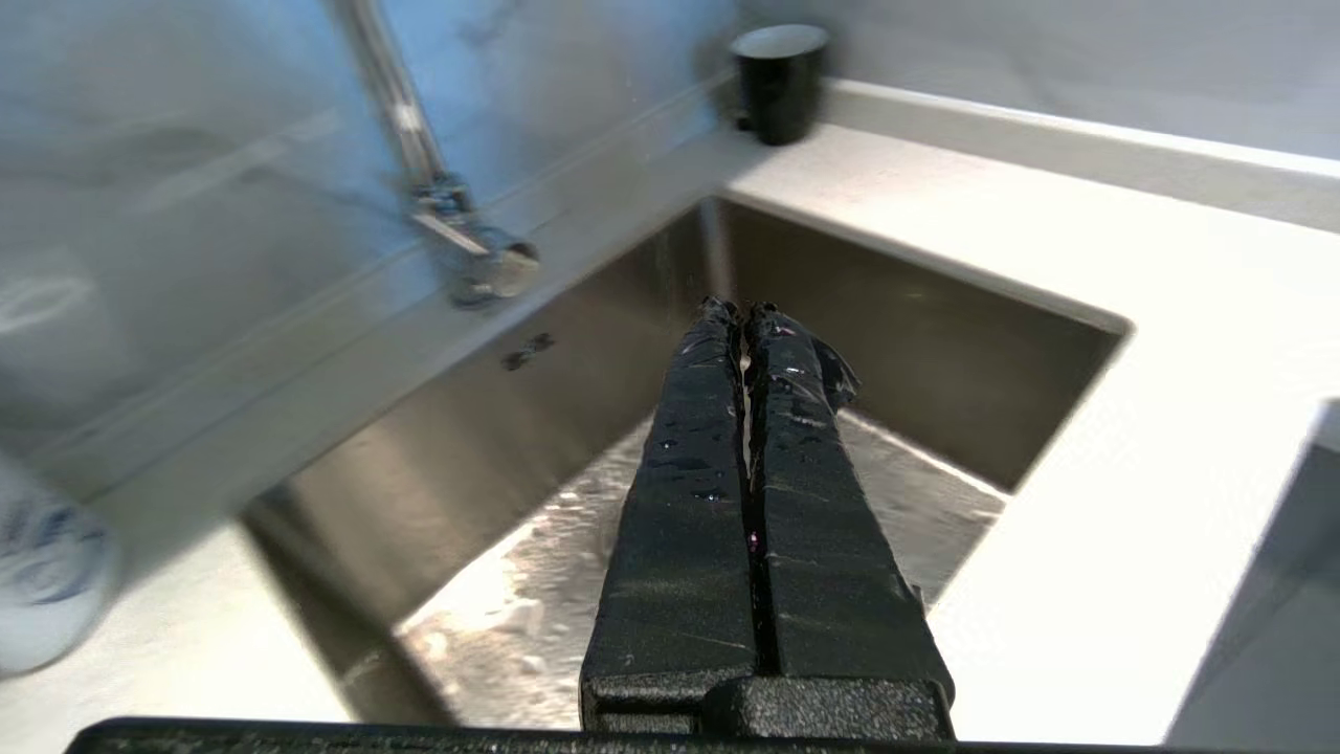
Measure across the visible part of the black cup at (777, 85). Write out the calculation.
Real size ≈ 8.2 cm
Opposite edges: (740, 92), (822, 77)
Size in pixels = √((822 - 740)² + (92 - 77)²) = 83 px
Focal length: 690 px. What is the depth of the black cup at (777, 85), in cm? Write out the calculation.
Distance from the camera = focal length · real size / size in pixels = 690 · 8.2 / 83 = 68.2 cm
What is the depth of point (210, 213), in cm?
48.0
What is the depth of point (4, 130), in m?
0.395
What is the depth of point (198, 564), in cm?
43.5
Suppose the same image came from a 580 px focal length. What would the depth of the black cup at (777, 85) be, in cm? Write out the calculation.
Distance from the camera = focal length · real size / size in pixels = 580 · 8.2 / 83 = 57.3 cm
